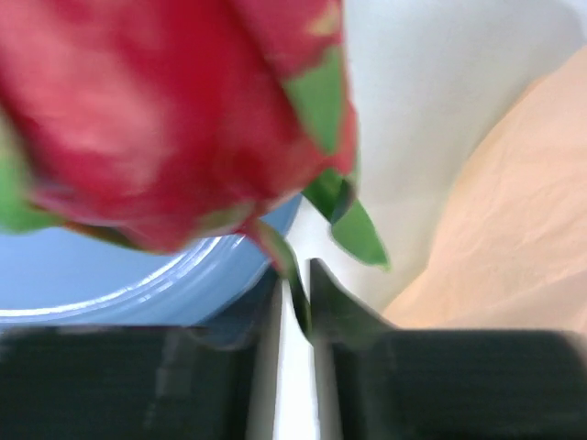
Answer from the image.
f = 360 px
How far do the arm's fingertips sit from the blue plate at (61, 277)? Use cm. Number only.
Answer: 9.6
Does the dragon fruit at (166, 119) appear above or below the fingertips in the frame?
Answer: above
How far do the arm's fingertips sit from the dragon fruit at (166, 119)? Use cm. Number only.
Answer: 9.3
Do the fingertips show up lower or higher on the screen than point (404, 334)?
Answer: higher
